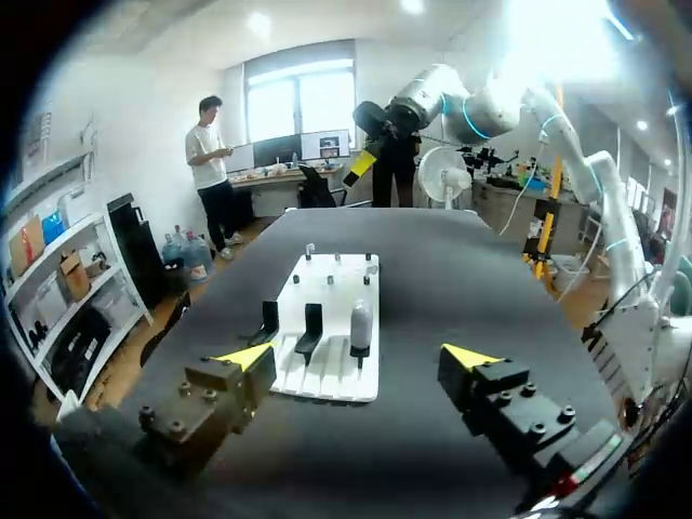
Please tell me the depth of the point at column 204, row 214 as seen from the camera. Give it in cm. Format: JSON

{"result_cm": 243.8}

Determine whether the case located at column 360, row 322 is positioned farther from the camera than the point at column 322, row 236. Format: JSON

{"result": false}

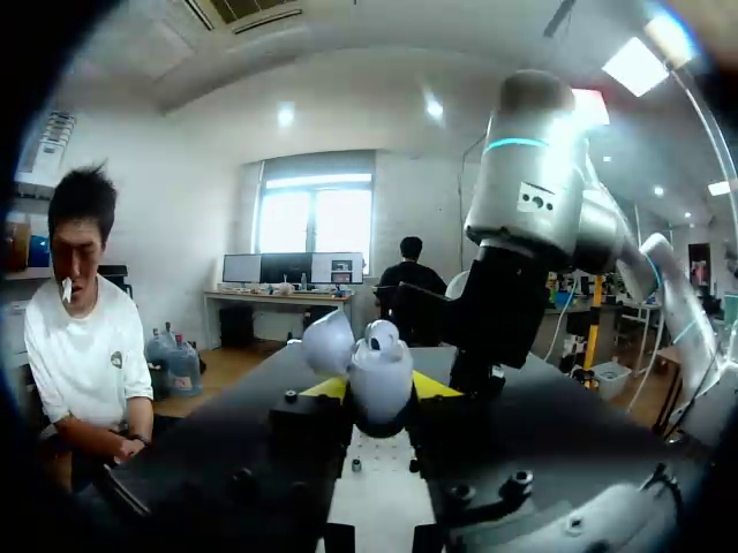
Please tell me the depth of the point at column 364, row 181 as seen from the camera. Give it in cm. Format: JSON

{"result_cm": 288.4}

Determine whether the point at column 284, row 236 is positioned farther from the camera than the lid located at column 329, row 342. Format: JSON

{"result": true}

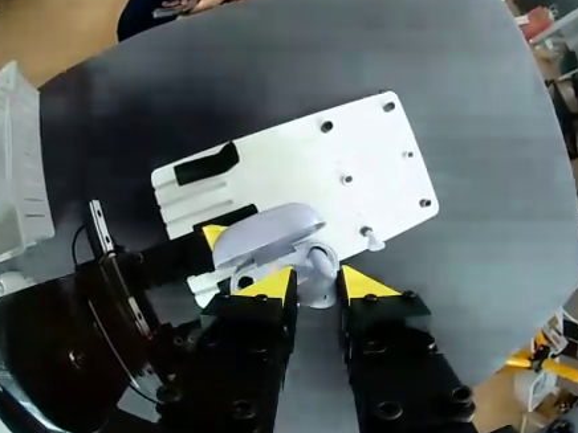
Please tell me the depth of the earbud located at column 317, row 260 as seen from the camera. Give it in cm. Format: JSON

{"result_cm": 11.6}

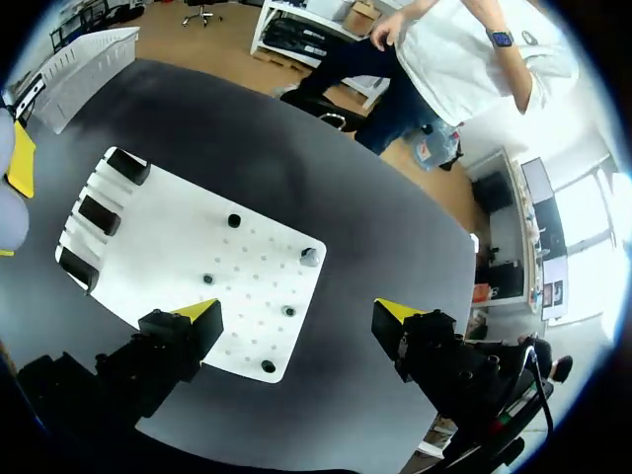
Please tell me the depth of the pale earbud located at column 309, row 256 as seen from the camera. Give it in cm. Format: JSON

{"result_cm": 18.4}

